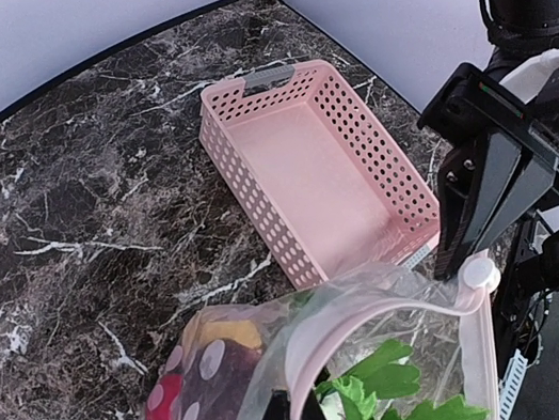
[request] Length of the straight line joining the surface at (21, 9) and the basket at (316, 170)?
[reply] 0.444 meters
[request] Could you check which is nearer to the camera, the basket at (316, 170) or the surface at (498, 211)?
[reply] the surface at (498, 211)
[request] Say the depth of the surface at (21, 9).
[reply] 0.315 meters
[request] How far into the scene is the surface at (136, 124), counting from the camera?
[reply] 0.441 meters
